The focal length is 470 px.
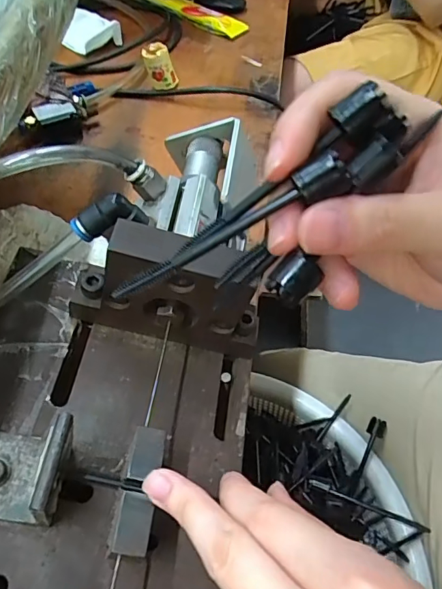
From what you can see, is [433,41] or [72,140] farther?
[433,41]

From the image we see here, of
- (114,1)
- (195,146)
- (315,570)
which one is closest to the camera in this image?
(315,570)

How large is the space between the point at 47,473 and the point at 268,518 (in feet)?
0.266

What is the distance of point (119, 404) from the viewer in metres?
0.242

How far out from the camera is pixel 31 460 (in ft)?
0.699

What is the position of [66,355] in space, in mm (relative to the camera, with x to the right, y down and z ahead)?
(-82, 32, 249)

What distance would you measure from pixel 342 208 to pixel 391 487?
1.137 feet

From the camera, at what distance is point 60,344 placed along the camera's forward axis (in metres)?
0.250

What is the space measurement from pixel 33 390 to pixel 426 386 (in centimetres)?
34.9

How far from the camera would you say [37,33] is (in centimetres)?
26.5

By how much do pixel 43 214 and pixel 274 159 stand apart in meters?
0.217

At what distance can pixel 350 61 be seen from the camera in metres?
0.662

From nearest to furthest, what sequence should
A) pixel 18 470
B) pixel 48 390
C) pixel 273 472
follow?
pixel 18 470 → pixel 48 390 → pixel 273 472

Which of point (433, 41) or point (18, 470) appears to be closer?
point (18, 470)

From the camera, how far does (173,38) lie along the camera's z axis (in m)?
0.529

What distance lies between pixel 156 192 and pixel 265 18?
41.2cm

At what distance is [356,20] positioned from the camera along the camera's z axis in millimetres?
880

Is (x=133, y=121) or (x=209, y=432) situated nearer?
(x=209, y=432)

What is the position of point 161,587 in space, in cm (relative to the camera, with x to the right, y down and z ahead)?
(-2.6, 12.7, 20.5)

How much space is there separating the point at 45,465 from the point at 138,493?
0.136ft

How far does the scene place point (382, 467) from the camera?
1.381ft

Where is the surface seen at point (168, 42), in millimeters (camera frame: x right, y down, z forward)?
(-60, -292, 537)

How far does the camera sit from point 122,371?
25.1 centimetres
